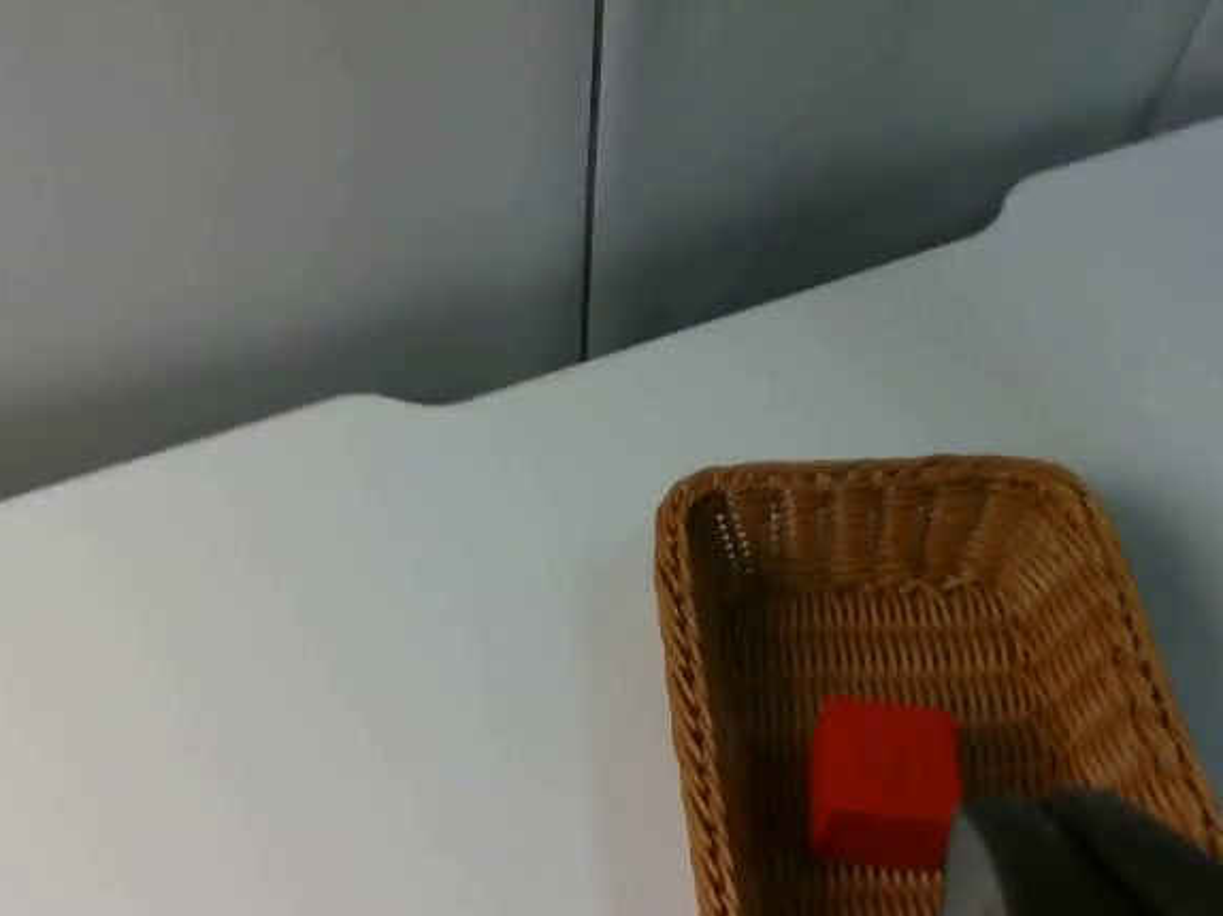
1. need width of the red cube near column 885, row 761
2.2 inches.
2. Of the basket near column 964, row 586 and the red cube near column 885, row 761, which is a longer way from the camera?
The basket.
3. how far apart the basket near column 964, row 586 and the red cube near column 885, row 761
5.4 inches.
